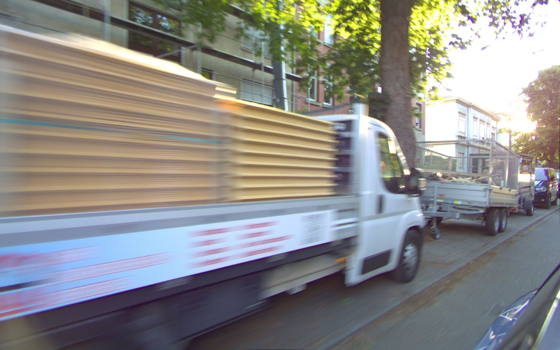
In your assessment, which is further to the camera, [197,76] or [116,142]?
[197,76]

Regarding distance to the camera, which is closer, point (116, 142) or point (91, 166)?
point (91, 166)

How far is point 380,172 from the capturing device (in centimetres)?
329

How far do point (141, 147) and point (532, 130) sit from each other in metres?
34.1

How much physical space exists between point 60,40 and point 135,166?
647 millimetres

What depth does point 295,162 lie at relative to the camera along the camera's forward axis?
244 cm

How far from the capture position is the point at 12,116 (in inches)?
49.5

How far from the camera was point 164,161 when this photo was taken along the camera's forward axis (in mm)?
1774

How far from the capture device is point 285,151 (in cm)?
233

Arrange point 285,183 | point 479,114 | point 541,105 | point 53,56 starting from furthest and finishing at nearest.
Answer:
point 479,114, point 541,105, point 285,183, point 53,56

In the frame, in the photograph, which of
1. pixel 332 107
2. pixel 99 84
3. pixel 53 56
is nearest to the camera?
pixel 53 56

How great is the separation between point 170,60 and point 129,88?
0.30 meters

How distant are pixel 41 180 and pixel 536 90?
35365 millimetres

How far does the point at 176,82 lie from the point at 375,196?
7.92 ft

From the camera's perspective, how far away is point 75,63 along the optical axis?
4.63 feet

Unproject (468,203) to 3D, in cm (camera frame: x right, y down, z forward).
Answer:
(439, 70, 661)

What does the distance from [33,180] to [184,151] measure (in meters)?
0.70

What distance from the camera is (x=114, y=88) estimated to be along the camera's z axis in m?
1.51

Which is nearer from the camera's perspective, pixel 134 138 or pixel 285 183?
pixel 134 138

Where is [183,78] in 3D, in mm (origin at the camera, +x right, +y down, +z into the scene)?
(-585, -564, 1817)

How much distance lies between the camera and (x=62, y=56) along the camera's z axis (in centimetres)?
136

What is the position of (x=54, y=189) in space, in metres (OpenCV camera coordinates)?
(-1.05, 0.08, 1.37)

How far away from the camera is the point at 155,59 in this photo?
5.46 feet
